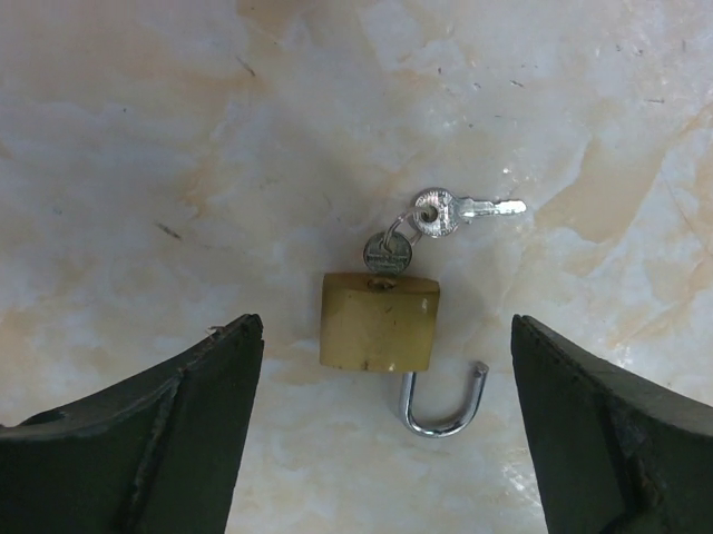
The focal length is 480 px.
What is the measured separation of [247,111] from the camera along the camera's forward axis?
14.0cm

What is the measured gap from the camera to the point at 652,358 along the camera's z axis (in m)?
0.168

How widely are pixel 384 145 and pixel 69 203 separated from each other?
0.100m

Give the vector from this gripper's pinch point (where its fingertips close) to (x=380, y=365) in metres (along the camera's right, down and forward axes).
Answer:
(-0.001, 0.014, 0.011)

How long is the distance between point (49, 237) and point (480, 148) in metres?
0.139

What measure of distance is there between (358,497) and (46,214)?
0.158 metres

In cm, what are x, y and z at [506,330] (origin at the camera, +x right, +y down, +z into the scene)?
(5.3, 2.2, 16.6)

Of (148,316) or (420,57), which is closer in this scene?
(420,57)

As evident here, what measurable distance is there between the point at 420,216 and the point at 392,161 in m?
0.019

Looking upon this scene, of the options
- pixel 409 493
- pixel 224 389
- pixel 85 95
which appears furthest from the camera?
pixel 409 493

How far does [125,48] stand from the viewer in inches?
5.31

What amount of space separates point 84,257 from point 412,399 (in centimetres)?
12.4

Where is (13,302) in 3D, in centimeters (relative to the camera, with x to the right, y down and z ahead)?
(-11.7, 1.2, 17.1)

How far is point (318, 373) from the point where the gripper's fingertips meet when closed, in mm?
42

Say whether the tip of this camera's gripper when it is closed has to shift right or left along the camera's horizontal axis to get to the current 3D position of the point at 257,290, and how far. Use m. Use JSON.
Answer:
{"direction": "left", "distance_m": 0.042}

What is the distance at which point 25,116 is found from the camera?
144 millimetres

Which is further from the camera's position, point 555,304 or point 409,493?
point 409,493

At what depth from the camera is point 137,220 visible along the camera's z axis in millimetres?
156

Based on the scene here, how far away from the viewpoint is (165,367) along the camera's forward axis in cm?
10.4

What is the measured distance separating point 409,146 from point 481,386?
0.301 ft

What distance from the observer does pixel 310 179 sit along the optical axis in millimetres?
147

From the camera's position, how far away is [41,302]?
0.171m

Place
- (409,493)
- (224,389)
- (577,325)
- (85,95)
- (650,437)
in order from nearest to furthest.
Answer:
(650,437), (224,389), (85,95), (577,325), (409,493)

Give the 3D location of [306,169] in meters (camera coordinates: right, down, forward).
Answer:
(-0.015, -0.029, 0.146)

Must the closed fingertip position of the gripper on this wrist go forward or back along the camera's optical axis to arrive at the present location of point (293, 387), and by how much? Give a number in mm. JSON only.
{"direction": "forward", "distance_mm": 32}

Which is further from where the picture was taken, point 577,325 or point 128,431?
point 577,325

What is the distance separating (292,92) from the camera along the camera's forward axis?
13.7 cm
